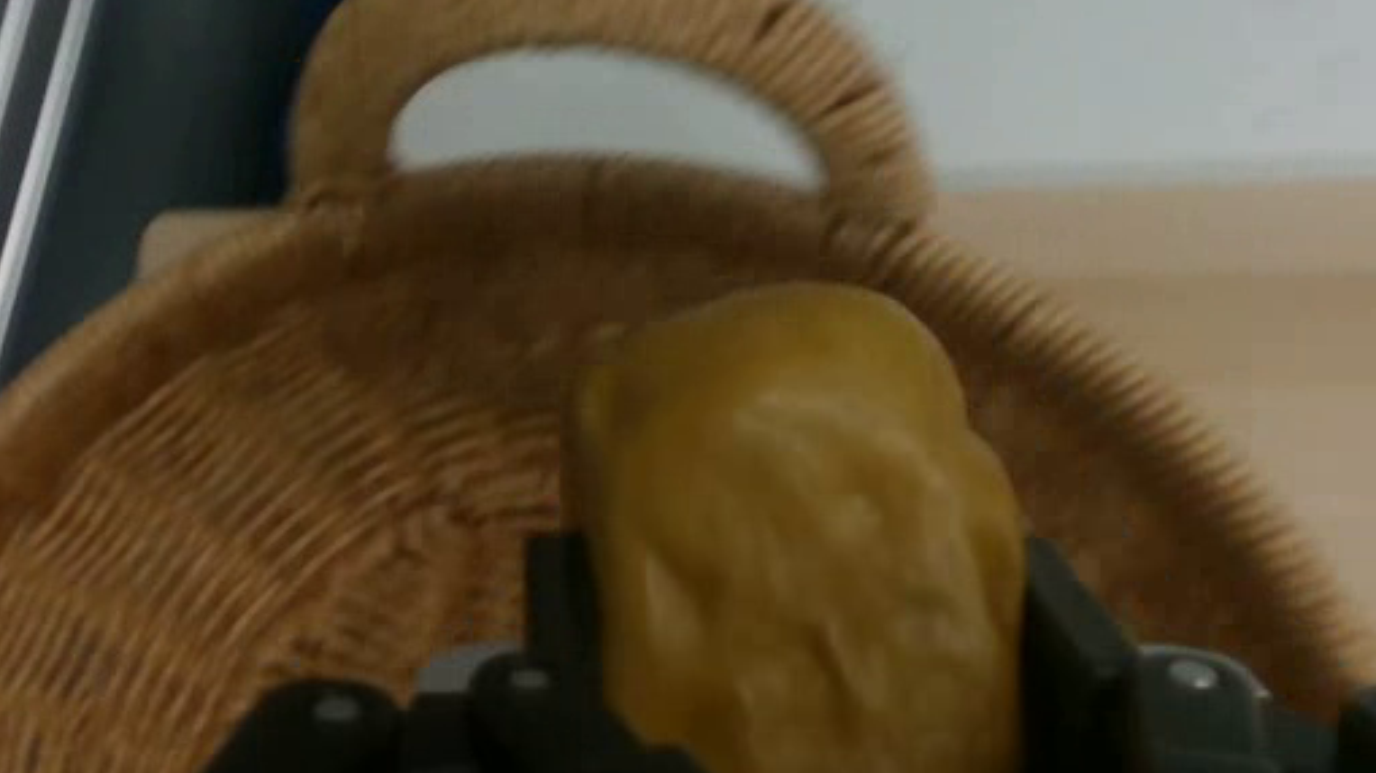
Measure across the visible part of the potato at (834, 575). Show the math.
Physical size ≈ 4.1 cm
Edges: (596, 575), (1023, 575)
Apparent size = 1023 − 596 = 427 px
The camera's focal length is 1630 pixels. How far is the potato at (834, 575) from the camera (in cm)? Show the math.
Distance from the camera = focal length × physical size ÷ apparent size = 1630 × 4.1 ÷ 427 = 15.7 cm
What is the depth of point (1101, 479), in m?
0.266
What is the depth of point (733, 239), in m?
0.276
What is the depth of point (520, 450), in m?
0.322
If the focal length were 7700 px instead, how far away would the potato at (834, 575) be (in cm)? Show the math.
Distance from the camera = focal length × physical size ÷ apparent size = 7700 × 4.1 ÷ 427 = 73.9 cm
